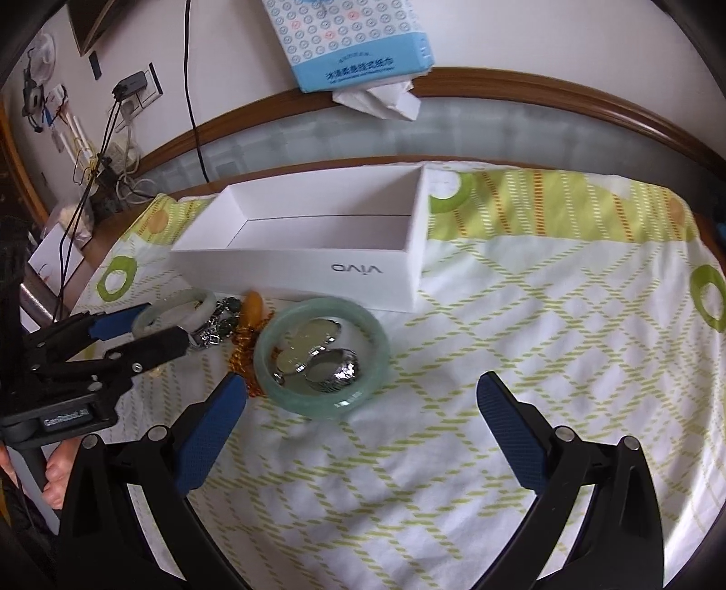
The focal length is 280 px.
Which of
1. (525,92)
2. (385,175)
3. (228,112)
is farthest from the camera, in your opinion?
(228,112)

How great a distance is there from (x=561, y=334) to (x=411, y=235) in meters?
0.102

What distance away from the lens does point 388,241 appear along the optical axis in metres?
0.201

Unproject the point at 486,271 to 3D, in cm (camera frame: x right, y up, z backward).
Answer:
(8.2, 1.7, -16.7)

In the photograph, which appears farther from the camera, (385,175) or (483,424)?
(385,175)

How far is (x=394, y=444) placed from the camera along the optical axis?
0.373ft

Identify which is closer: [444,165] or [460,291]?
[460,291]

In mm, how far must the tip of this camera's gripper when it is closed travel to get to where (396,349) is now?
26

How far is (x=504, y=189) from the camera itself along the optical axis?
19.5 cm

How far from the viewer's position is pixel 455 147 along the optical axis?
1.131 ft

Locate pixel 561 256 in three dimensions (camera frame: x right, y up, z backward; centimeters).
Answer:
(14.3, 3.0, -16.0)

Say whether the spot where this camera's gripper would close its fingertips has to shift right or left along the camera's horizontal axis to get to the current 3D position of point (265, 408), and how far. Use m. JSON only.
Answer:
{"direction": "left", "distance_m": 0.052}

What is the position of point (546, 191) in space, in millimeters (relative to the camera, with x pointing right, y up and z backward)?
(155, 89, -183)

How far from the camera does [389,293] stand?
0.490 ft

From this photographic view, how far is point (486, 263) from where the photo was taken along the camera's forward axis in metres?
0.171

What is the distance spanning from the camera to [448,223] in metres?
0.202

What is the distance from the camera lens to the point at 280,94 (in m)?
0.319

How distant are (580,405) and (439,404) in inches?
2.97

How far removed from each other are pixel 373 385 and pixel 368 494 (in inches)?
2.05

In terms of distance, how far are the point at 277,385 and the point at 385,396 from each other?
0.052 metres

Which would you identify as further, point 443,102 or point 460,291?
point 443,102

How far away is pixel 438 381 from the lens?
5.08 inches

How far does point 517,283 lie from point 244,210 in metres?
0.248

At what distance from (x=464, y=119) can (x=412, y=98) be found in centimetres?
9.1

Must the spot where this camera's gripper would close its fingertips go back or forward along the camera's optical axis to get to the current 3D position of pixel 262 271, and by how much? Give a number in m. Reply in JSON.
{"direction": "forward", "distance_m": 0.034}

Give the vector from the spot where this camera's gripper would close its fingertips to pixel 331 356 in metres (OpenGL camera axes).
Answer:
(-0.015, 0.007, -0.008)

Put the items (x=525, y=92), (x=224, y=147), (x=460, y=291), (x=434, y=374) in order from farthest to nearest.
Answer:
(x=224, y=147), (x=525, y=92), (x=460, y=291), (x=434, y=374)
